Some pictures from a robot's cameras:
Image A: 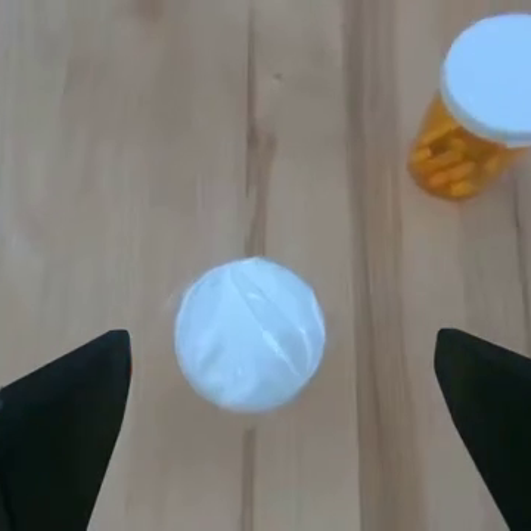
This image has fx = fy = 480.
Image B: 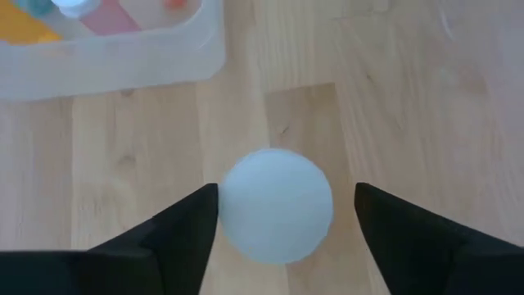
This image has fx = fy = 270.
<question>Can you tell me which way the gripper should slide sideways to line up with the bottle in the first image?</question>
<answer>right</answer>
